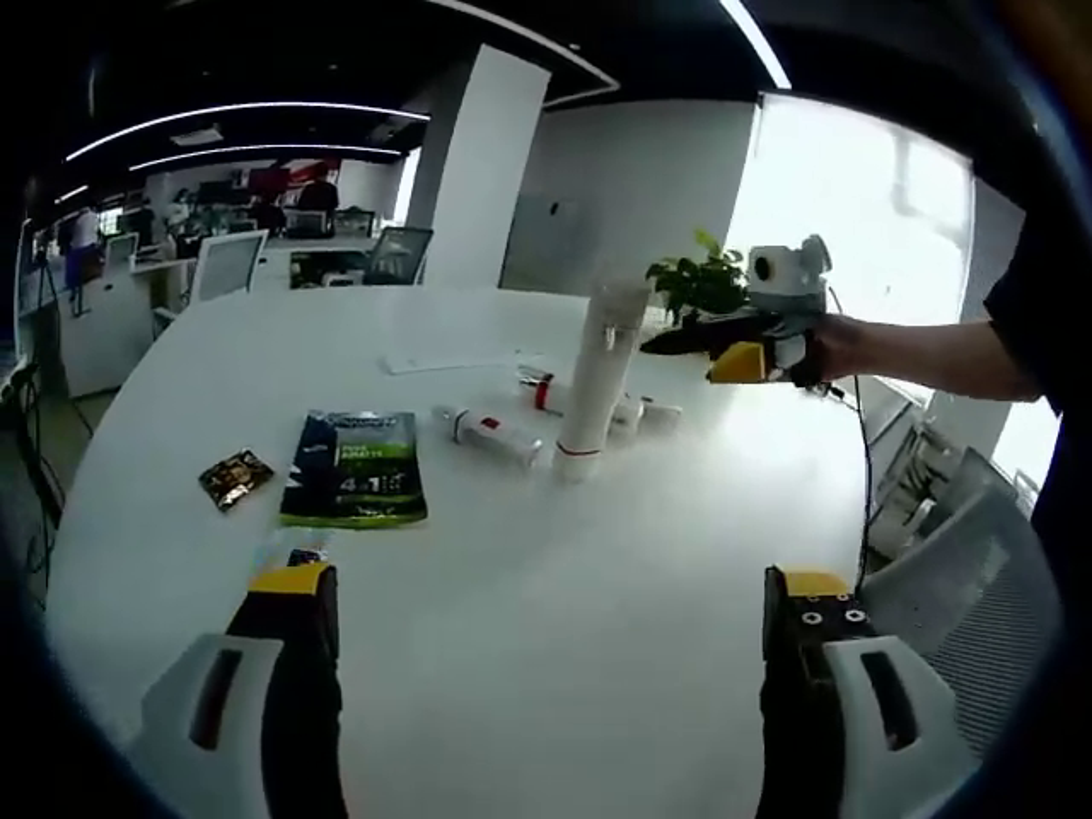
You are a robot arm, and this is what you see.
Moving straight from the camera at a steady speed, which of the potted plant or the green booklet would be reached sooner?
The green booklet.
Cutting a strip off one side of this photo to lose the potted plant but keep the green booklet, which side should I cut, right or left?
Right.
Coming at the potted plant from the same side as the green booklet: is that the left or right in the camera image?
Left.
